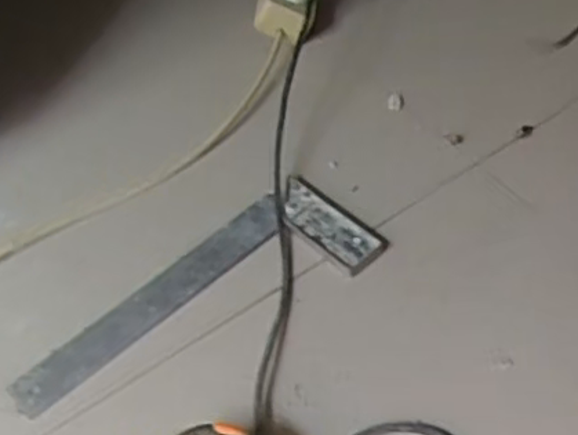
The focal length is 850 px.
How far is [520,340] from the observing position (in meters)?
0.65

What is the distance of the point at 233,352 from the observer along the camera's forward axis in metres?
0.68

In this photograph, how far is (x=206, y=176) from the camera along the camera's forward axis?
0.85m

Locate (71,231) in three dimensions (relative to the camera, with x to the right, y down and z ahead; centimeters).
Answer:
(-19.7, 1.3, 78.4)

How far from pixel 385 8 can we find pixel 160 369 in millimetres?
523

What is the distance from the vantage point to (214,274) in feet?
2.39

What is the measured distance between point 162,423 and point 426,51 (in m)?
0.56

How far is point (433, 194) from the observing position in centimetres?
75.9

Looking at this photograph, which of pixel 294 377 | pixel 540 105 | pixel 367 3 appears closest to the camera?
pixel 294 377

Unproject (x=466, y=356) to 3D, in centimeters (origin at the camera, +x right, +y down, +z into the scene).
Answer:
(13.7, 10.7, 64.6)

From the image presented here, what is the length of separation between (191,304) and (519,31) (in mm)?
475

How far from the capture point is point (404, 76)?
3.316 feet

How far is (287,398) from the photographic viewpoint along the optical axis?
641 millimetres

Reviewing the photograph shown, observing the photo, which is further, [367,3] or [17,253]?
[367,3]

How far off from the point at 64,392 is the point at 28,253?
14.9 centimetres

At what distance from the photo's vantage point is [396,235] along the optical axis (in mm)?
733

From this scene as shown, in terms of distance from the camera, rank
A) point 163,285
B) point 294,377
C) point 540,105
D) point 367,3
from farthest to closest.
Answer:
point 367,3 > point 540,105 > point 163,285 > point 294,377

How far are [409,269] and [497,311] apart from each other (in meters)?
0.08

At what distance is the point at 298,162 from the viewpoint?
0.78m

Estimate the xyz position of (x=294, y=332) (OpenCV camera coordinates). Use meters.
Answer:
(0.005, 0.092, 0.681)

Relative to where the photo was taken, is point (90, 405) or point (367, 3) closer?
point (90, 405)

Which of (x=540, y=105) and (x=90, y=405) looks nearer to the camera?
(x=90, y=405)

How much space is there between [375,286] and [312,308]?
5.6cm
